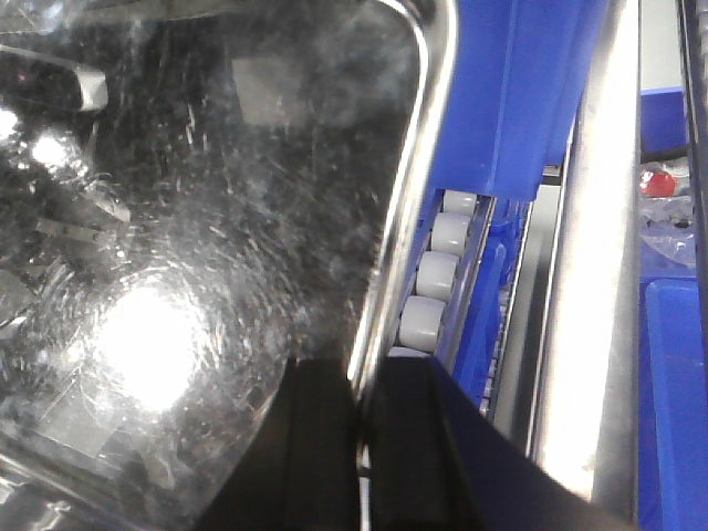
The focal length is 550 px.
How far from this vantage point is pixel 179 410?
15.5cm

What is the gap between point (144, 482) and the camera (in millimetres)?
158

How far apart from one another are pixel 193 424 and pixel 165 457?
13 mm

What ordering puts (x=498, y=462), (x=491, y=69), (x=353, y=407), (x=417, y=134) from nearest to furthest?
(x=498, y=462), (x=353, y=407), (x=417, y=134), (x=491, y=69)

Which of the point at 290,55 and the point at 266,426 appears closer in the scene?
the point at 266,426

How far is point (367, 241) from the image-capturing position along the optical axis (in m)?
0.144

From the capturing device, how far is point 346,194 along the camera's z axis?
148 mm

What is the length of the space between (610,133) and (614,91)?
0.136ft

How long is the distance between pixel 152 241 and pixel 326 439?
10.4 cm

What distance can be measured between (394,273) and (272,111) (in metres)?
0.061

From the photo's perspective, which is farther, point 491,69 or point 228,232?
point 491,69

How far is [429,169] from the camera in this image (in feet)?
0.463

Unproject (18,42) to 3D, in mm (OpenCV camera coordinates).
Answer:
(-115, -70, 190)

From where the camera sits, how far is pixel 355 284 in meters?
0.143

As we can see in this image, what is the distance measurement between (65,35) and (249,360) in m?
0.125

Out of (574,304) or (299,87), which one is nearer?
(299,87)

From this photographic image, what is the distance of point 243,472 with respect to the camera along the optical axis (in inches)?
3.17

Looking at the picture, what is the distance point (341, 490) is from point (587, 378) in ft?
0.733

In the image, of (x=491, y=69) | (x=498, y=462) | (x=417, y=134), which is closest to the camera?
(x=498, y=462)

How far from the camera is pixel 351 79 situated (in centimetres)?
15.0

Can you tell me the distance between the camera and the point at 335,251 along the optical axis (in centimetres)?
14.7

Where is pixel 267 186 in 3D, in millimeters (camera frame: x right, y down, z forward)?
(-25, -18, 159)

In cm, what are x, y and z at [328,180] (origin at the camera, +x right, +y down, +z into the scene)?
(-0.7, -1.8, 15.0)
